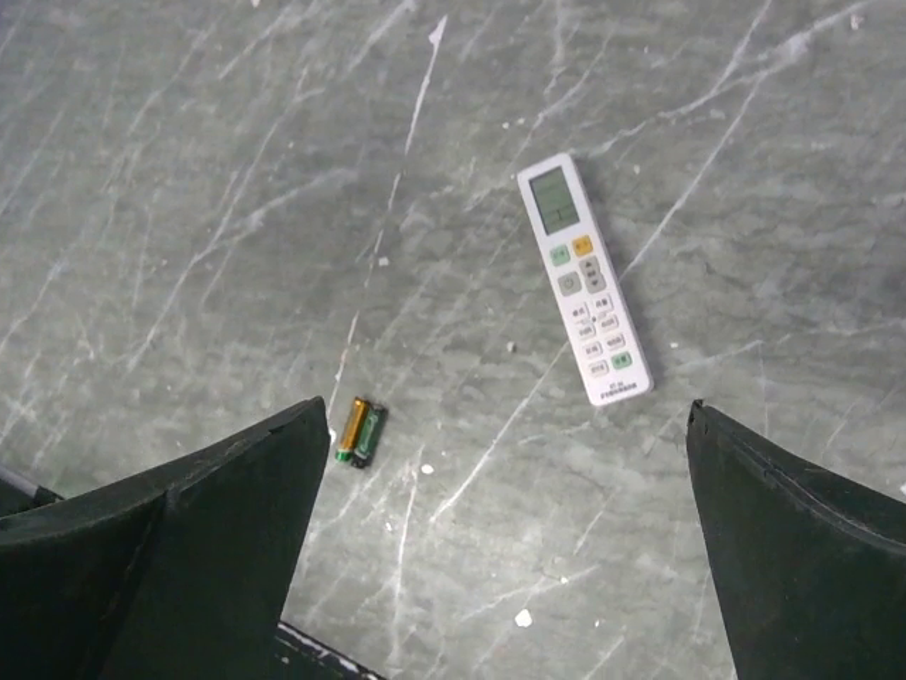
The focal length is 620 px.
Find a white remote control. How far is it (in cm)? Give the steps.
Position in the image: (585, 284)
Opposite edges: (544, 160), (623, 398)
Size in pixels = √((623 - 544)² + (398 - 160)²) = 251 px
Real size ≈ 14.9 cm
Depth = focal length × real size / size in pixels = 620 × 14.9 / 251 = 36.8 cm
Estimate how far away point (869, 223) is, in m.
0.32
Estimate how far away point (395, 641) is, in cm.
38.6
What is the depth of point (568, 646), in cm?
34.9
